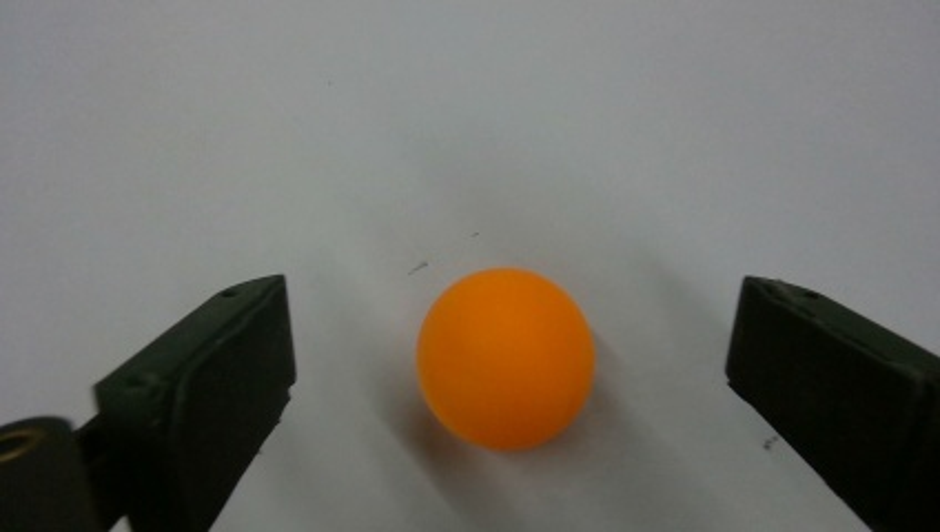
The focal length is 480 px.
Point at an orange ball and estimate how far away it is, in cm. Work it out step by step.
Pixel: (504, 338)
Opposite edges: (505, 269), (505, 448)
Span in pixels = 448 - 269 = 179 px
Actual span ≈ 3.7 cm
Depth = focal length × actual span / span in pixels = 480 × 3.7 / 179 = 9.9 cm
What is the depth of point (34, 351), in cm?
12.5
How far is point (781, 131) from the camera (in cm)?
16.0
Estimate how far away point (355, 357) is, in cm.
12.7
